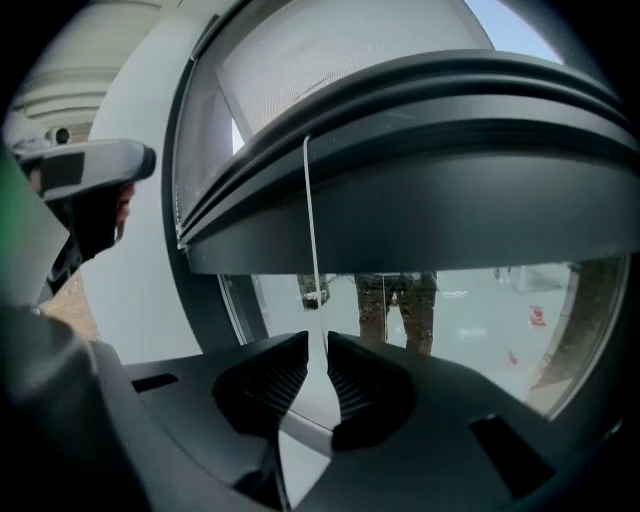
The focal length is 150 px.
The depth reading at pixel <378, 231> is 3 inches.
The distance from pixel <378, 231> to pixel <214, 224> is 7 inches.
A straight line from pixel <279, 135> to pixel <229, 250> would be 6 inches long.
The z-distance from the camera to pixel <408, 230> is 3 inches.
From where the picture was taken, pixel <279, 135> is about 3 inches away.
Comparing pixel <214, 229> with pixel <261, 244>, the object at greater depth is pixel <214, 229>.
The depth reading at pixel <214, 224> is 7 inches.
